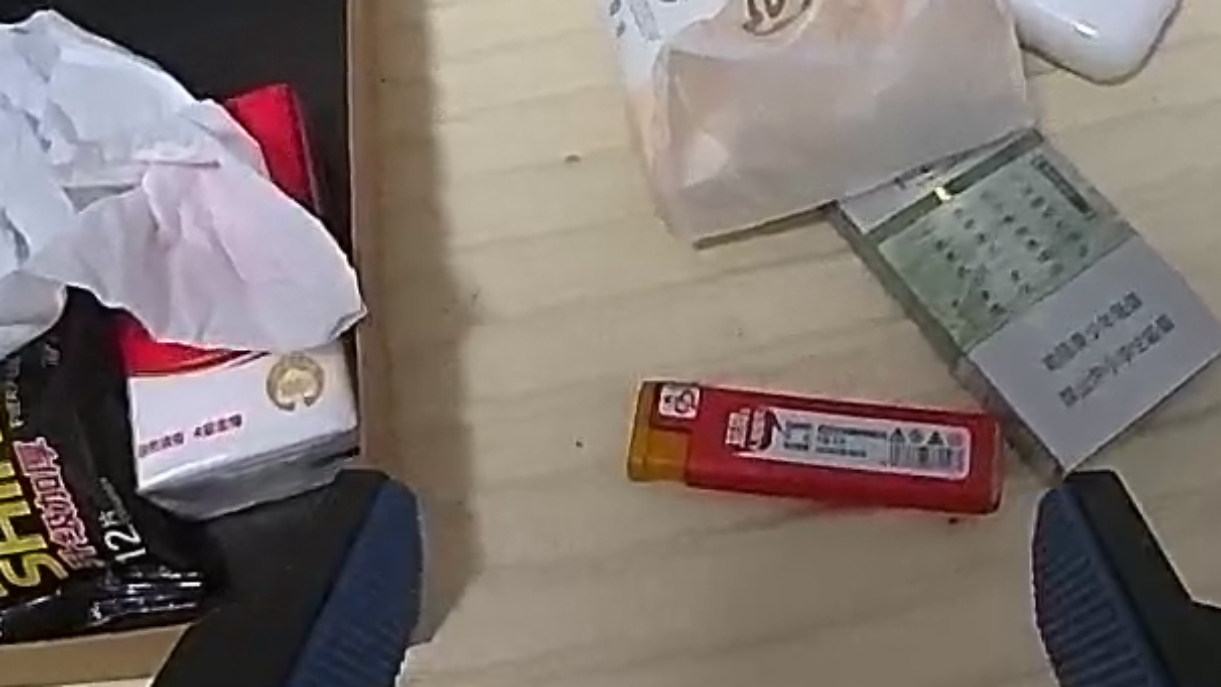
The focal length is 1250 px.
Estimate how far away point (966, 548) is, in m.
0.24
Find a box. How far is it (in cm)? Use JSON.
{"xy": [363, 103], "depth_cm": 27.7}
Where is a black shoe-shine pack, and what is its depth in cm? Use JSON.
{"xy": [1, 506], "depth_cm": 21.7}
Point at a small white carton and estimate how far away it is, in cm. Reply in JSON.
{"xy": [242, 426], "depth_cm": 23.4}
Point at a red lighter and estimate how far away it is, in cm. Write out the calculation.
Location: (827, 446)
Edges: (630, 431), (1003, 468)
Size in pixels = sqrt((1003 - 630)^2 + (468 - 431)^2) = 375 px
True size: about 7.6 cm
Depth = focal length * true size / size in pixels = 1250 * 7.6 / 375 = 25.3 cm
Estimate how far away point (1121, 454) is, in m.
0.25
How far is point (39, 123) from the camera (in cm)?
24.8
